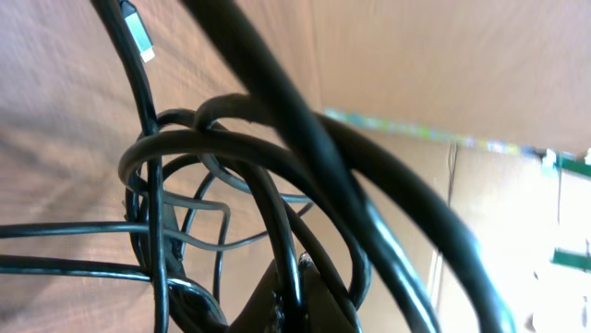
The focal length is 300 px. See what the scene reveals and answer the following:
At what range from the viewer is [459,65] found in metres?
0.628

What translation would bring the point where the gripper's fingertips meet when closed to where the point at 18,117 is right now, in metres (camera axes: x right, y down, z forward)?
(-0.108, -0.053, 0.022)

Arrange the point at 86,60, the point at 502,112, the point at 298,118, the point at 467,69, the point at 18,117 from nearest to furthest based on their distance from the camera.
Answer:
the point at 298,118
the point at 18,117
the point at 86,60
the point at 467,69
the point at 502,112

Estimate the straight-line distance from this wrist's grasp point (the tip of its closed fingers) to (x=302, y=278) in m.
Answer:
0.020

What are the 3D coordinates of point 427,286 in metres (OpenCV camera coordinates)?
(0.393, 0.357, 0.898)

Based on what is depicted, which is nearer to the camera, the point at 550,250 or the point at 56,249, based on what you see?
the point at 56,249

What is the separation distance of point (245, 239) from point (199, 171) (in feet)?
0.460

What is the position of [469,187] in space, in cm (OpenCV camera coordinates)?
(54.7, 6.3, 94.3)

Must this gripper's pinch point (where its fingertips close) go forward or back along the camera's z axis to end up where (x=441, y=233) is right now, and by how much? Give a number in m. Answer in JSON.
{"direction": "back", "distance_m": 0.038}

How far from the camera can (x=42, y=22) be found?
119 millimetres

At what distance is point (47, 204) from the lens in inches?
5.30

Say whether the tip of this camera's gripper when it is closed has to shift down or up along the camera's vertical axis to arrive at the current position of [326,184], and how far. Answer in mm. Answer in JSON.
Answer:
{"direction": "up", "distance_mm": 30}

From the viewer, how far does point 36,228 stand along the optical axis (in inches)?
5.05

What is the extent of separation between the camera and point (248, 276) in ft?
1.577

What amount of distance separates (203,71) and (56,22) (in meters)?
0.120

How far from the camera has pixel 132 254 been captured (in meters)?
0.197

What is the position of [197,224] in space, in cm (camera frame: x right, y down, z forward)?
(-9.2, 5.2, 27.7)

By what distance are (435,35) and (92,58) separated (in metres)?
0.587

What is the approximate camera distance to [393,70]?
700 mm

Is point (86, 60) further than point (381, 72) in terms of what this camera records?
No

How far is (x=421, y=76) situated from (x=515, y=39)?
0.196 metres

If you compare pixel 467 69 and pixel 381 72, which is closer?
pixel 467 69

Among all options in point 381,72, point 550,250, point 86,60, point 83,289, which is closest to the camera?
point 86,60

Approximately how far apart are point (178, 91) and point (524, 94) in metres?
0.772

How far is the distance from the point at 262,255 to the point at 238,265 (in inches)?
5.00

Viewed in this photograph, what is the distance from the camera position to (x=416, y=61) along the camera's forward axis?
648 millimetres

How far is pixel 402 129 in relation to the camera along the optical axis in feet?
3.331
